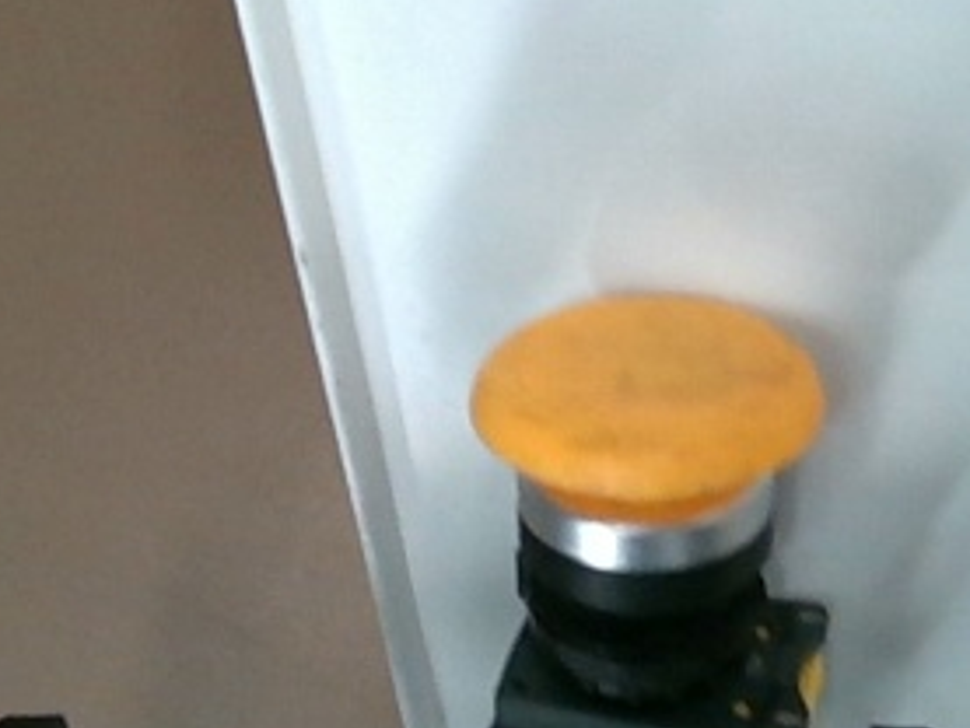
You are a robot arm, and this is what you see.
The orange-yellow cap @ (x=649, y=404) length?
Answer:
0.040 meters.
